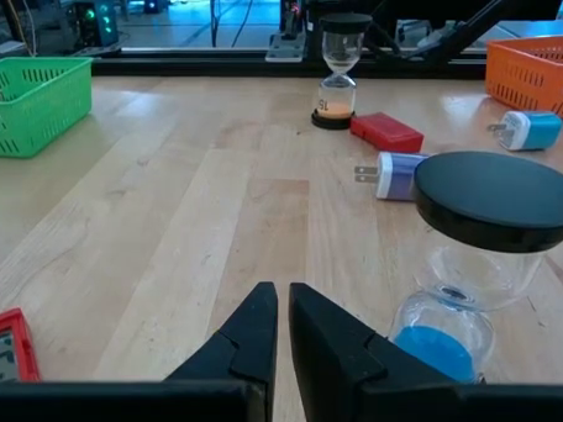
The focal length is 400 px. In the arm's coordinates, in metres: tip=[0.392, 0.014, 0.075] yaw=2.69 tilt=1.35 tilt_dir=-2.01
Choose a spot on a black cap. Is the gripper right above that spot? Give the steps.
Black cap: at (501, 199)
Spot straight below the gripper: below the picture
Error right in the picture: about 0.062 m
Error up in the picture: about 0.016 m
Picture right, in the arm's axes = (cos(yaw), sin(yaw)) = (cos(2.69), sin(2.69)) = (-0.900, 0.436)
Picture up, in the arm's axes = (-sin(yaw), cos(yaw)) = (-0.436, -0.900)
Move = error right * picture right + error up * picture up = 0.062 * (-0.900, 0.436) + 0.016 * (-0.436, -0.900) = (-0.063, 0.013) m
Target = tip + move = (0.392, 0.014) + (-0.063, 0.013) = (0.329, 0.027) m
Distance to move = sqrt((-0.063)^2 + 0.013^2) = 0.064 m
Lined up (within 0.02 m)? 0.064 >= 0.02, so no
